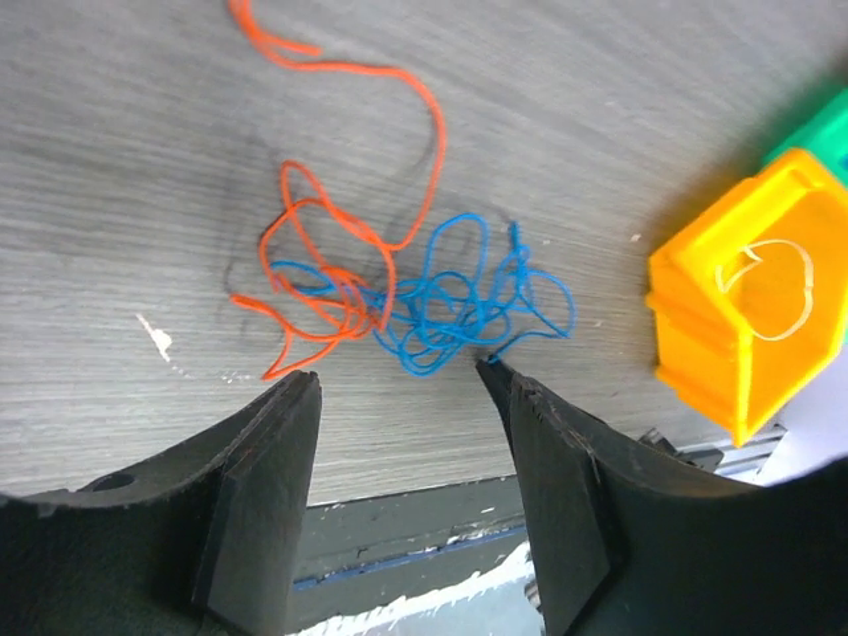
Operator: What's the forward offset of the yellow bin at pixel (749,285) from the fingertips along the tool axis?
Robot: 21.0 cm
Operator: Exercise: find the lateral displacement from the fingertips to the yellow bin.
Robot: 27.2 cm to the right
